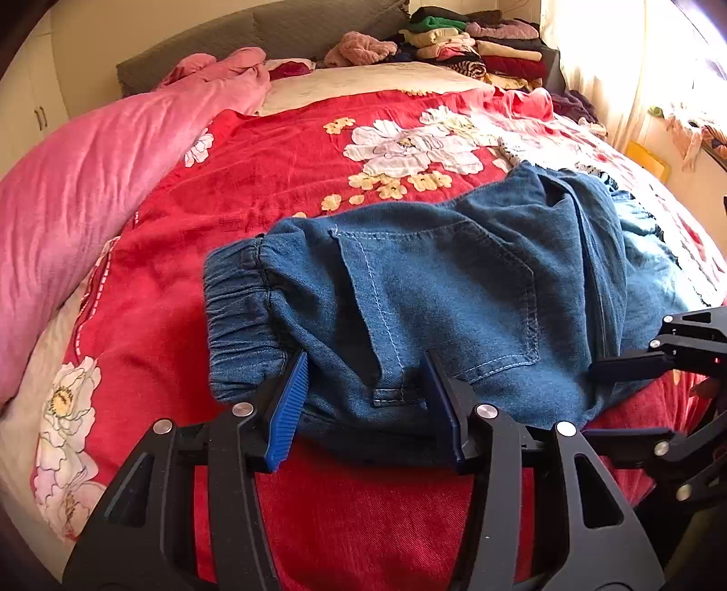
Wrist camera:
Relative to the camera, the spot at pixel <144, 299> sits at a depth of 19.6 centimetres.
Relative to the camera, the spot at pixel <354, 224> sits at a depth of 17.9 centimetres.
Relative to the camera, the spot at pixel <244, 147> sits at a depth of 36.0 centimetres.
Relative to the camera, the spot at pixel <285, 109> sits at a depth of 59.8 centimetres.
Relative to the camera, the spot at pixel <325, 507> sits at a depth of 9.9 centimetres.
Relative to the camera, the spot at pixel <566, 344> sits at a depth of 12.7 centimetres.
